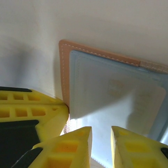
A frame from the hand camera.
How far off is the pale card at (139, 101) from the hand's fingertips in centimetres? Round it. Spell it out. three centimetres
